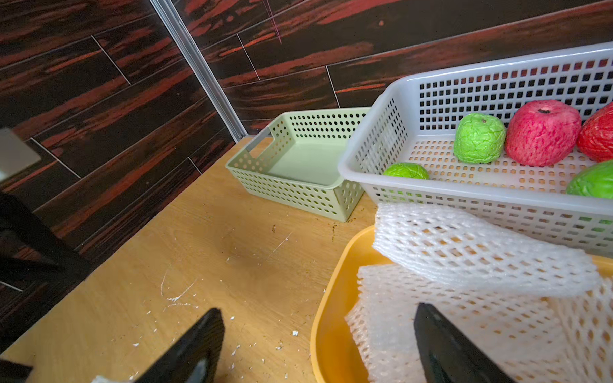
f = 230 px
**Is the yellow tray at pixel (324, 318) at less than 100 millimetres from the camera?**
no

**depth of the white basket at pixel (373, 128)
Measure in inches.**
13.7 inches

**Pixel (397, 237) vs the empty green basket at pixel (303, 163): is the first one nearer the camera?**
yes

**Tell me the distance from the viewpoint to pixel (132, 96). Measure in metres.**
0.635 metres

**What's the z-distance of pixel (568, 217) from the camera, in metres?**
0.183 metres

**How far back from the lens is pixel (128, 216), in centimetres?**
67.0 centimetres

